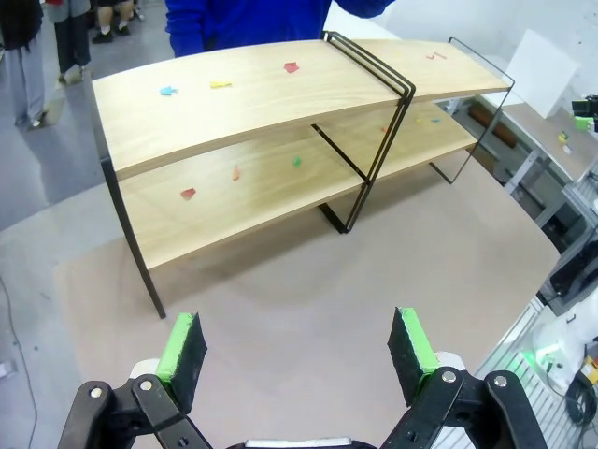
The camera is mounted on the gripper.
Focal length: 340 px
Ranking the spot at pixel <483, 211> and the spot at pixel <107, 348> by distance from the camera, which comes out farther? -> The spot at pixel <483, 211>.
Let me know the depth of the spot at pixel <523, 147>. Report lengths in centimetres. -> 287.0 centimeters.
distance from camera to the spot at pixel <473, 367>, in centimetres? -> 58.4 centimeters.
